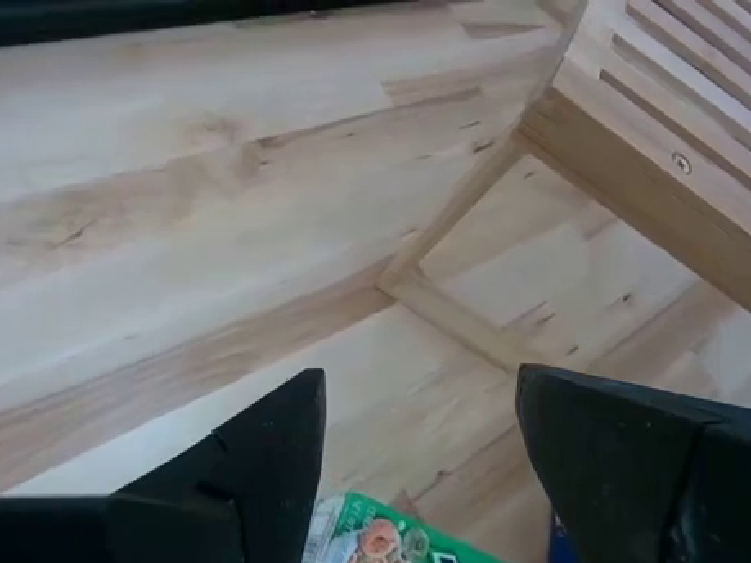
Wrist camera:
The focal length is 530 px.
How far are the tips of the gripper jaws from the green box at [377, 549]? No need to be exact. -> Around 15 centimetres, I'd say.
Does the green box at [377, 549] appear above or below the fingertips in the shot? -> In the shot, the green box at [377, 549] is below the fingertips.
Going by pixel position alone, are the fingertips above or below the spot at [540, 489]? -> The fingertips appear above the spot at [540, 489] in the picture.
